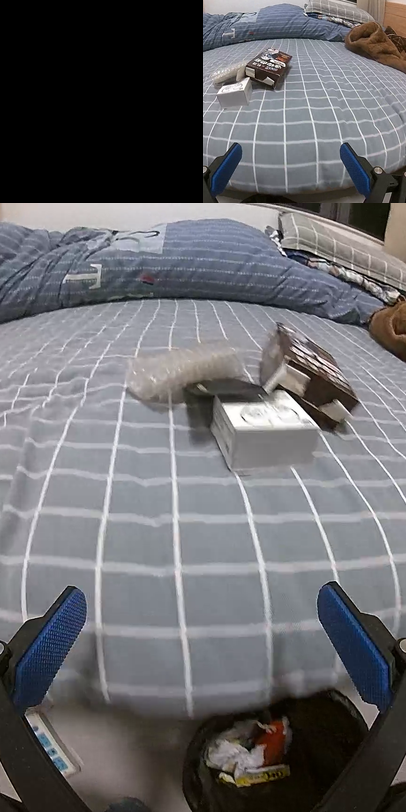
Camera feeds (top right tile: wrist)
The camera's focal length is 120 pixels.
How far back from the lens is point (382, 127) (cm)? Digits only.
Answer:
22
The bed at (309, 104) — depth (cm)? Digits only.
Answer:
25
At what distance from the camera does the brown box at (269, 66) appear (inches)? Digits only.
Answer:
11
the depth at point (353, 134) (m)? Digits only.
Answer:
0.21
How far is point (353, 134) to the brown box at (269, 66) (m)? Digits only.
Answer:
0.25
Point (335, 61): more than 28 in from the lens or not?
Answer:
No
